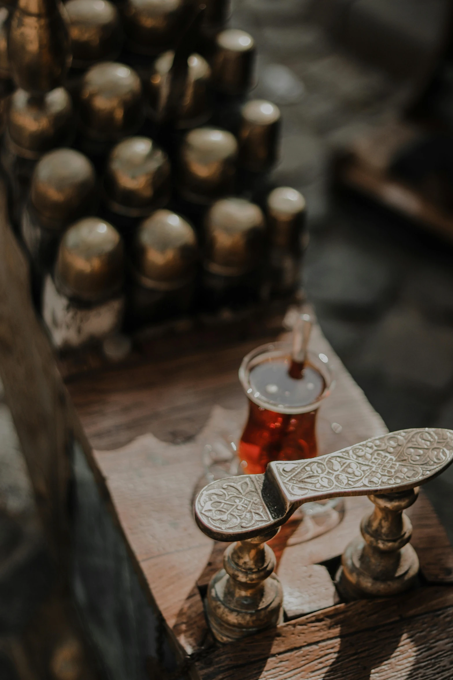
(1) Estimate the real-world distance between the brass stand near column 381, row 551 and the surface at column 160, row 227. Roughly is fine. Write numbers in words.
Solution: Twenty-eight centimetres
(2) Is the brass stand near column 381, row 551 in front of the gold-capped bottle near column 86, row 285, as seen from the camera? Write 1 for yes and 0 for no.
Solution: 1
(3) Quick one: depth of the brass bottle cap near column 90, row 260? Roughly is fine. Write numbers in words.
Solution: Seventy-six centimetres
